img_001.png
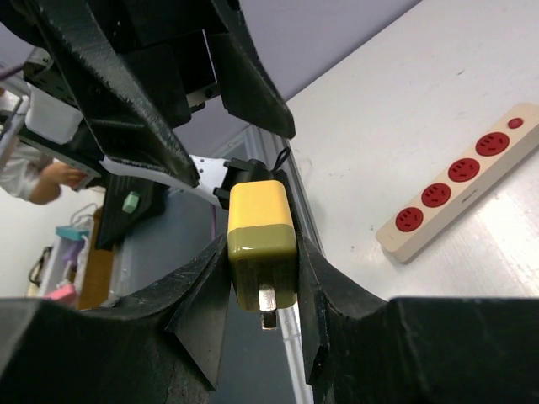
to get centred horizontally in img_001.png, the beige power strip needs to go left.
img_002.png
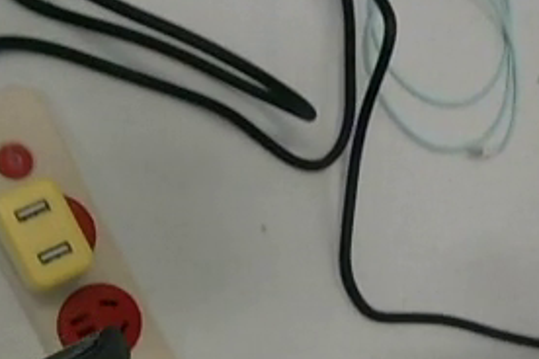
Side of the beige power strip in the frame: left.
